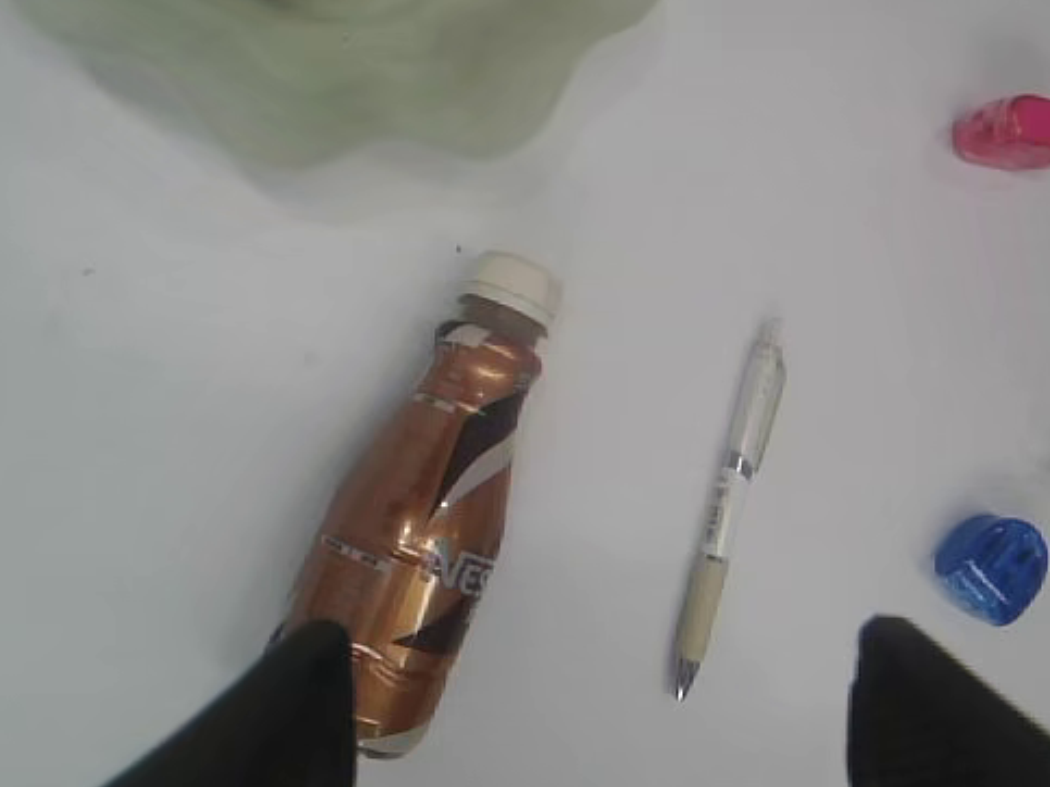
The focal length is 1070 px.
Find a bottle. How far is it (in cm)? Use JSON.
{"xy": [401, 559], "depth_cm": 32.6}
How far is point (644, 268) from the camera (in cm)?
40.3
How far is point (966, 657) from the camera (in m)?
0.435
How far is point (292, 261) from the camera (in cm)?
37.3
